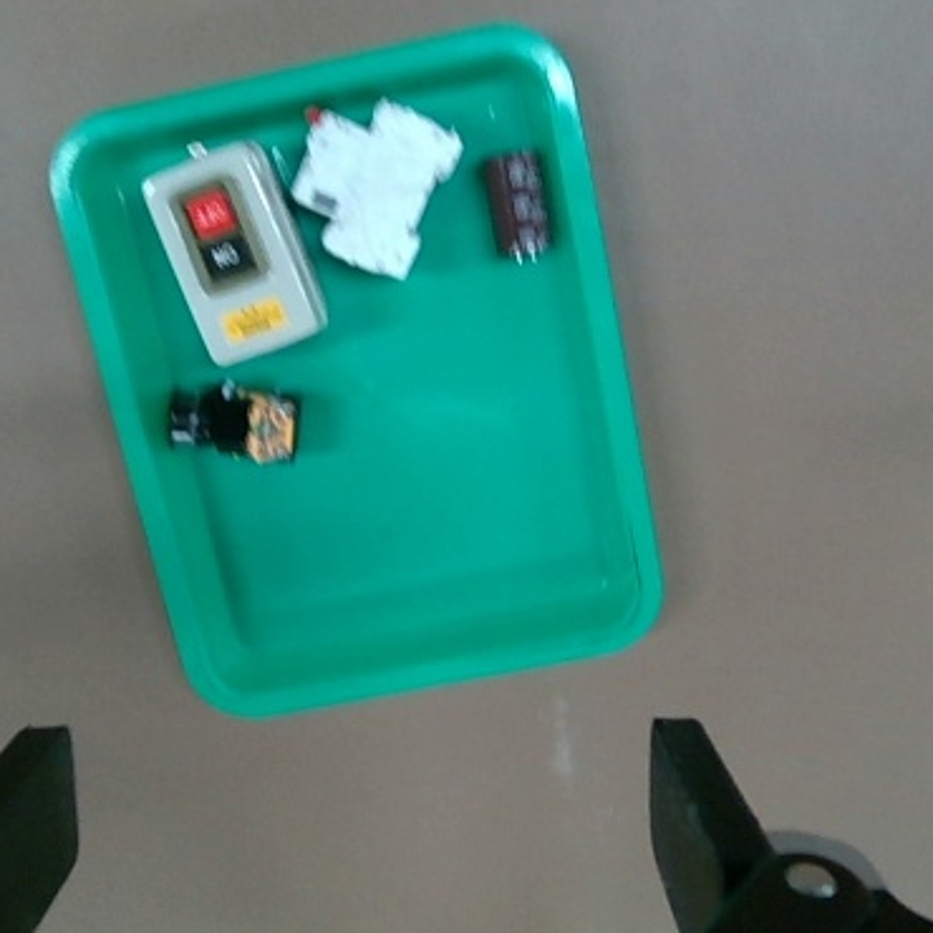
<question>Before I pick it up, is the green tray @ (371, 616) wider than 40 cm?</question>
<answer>no</answer>
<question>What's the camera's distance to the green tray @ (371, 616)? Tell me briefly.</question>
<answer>Maybe 55 cm.</answer>
